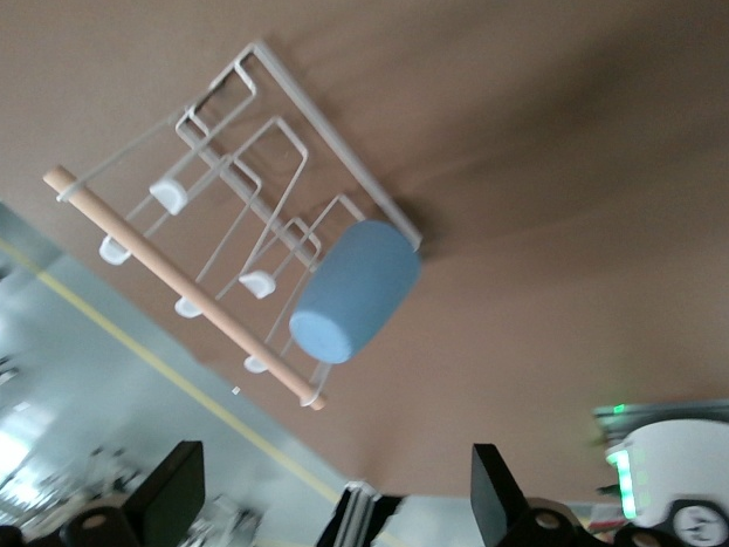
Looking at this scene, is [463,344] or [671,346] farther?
[463,344]

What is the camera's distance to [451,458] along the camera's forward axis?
0.75m

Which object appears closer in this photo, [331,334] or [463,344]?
[331,334]

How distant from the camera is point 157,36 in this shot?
0.38 m

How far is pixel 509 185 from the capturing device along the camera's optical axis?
37.0 centimetres

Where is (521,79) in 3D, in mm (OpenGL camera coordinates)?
(108, 134, -312)

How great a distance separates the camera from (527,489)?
0.74 metres

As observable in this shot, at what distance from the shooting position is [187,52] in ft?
1.24

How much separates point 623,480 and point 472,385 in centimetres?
21.9

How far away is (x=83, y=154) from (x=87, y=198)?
28.4cm

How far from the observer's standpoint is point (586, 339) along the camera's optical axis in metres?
0.46

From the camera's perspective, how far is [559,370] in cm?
50.7

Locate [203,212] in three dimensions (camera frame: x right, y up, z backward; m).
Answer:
(-0.182, 0.069, -0.513)

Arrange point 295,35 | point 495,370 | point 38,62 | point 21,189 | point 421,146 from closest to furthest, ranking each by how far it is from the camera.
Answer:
1. point 295,35
2. point 421,146
3. point 38,62
4. point 495,370
5. point 21,189

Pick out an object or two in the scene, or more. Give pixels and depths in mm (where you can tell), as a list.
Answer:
- light-blue cup [353,292]: 332 mm
- white wire rack [260,146]
- wooden dowel [177,287]: 313 mm

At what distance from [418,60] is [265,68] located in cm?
12.6

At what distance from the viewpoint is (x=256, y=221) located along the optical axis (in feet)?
1.62

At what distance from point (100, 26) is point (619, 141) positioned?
1.406ft
